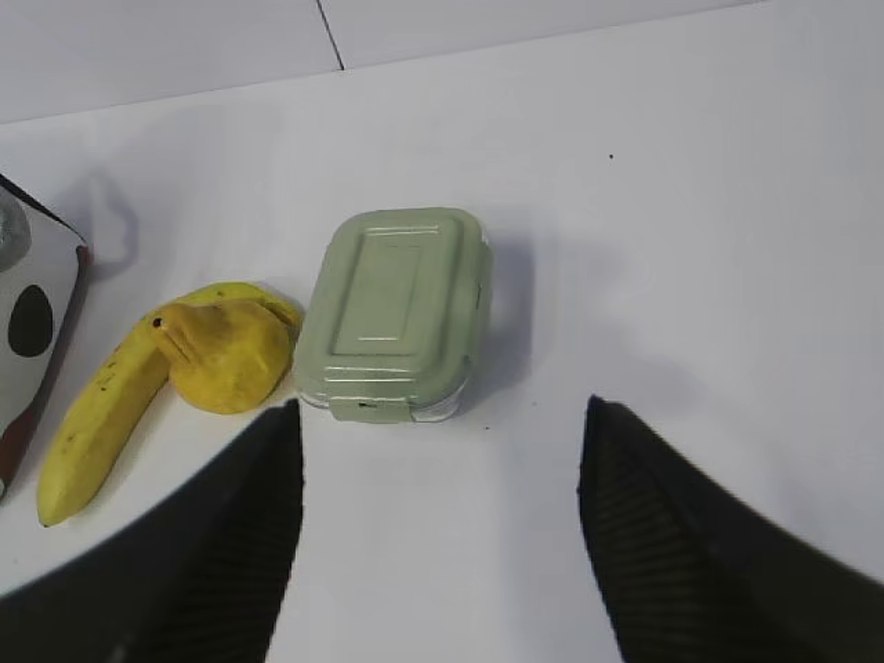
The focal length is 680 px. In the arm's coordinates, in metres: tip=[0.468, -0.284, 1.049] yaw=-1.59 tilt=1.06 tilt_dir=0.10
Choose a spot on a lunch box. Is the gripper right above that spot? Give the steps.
Lunch box: at (392, 311)
Where the gripper would land: (539, 660)
Gap right in the image ≈ -0.061 m
Gap up in the image ≈ 0.174 m
Image right, in the arm's axes = (cos(yaw), sin(yaw)) = (cos(-1.59), sin(-1.59)) = (-0.019, -1.000)
Image up, in the arm's axes = (-sin(yaw), cos(yaw)) = (1.000, -0.019)
Move = gap right × image right + gap up × image up = -0.061 × (-0.019, -1.000) + 0.174 × (1.000, -0.019) = (0.175, 0.058) m
New position = tip + move = (0.468, -0.284) + (0.175, 0.058) = (0.643, -0.226) m
Length of the move = √(0.175² + 0.058²) = 0.184 m
Lined up (within 0.02 m)? 0.184 ≥ 0.02, so no
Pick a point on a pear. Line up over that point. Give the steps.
Pear: at (227, 355)
Where the gripper would land: (539, 660)
Gap right in the image ≈ -0.164 m
Gap up in the image ≈ 0.163 m
Image right, in the arm's axes = (cos(yaw), sin(yaw)) = (cos(-1.59), sin(-1.59)) = (-0.019, -1.000)
Image up, in the arm's axes = (-sin(yaw), cos(yaw)) = (1.000, -0.019)
Move = gap right × image right + gap up × image up = -0.164 × (-0.019, -1.000) + 0.163 × (1.000, -0.019) = (0.166, 0.161) m
New position = tip + move = (0.468, -0.284) + (0.166, 0.161) = (0.634, -0.123) m
Length of the move = √(0.166² + 0.161²) = 0.231 m
Lined up before moving (within 0.02 m)? 0.231 ≥ 0.02, so no
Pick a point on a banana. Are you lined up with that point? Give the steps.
Banana: at (104, 413)
Where the gripper would land: (539, 660)
Gap right in the image ≈ -0.253 m
Gap up in the image ≈ 0.146 m
Image right, in the arm's axes = (cos(yaw), sin(yaw)) = (cos(-1.59), sin(-1.59)) = (-0.019, -1.000)
Image up, in the arm's axes = (-sin(yaw), cos(yaw)) = (1.000, -0.019)
Move = gap right × image right + gap up × image up = -0.253 × (-0.019, -1.000) + 0.146 × (1.000, -0.019) = (0.151, 0.250) m
New position = tip + move = (0.468, -0.284) + (0.151, 0.250) = (0.619, -0.034) m
Length of the move = √(0.151² + 0.250²) = 0.292 m
Lined up (within 0.02 m)? 0.292 ≥ 0.02, so no
